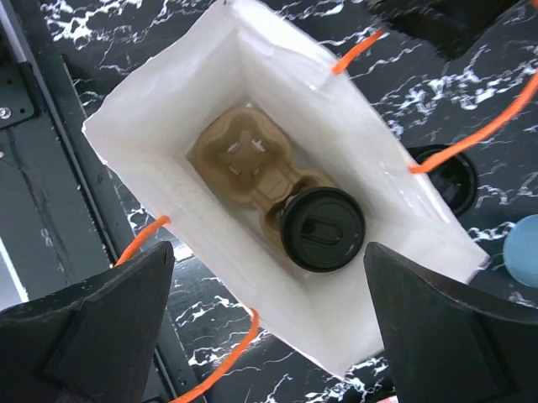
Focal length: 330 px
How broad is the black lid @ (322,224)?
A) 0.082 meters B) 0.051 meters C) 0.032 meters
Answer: A) 0.082 meters
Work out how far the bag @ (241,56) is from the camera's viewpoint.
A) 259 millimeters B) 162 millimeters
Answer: A) 259 millimeters
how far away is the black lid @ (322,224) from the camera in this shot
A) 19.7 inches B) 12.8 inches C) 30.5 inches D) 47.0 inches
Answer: B) 12.8 inches
